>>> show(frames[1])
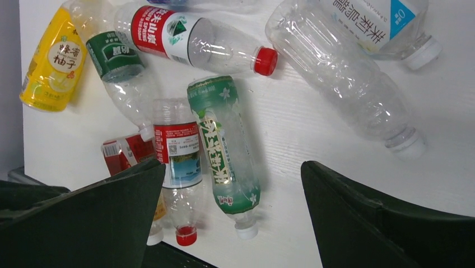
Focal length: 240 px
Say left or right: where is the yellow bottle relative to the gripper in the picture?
left

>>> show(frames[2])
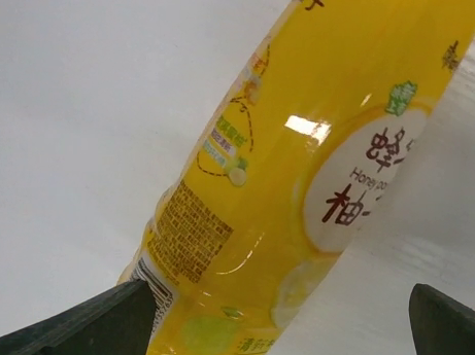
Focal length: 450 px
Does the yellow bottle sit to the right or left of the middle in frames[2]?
right

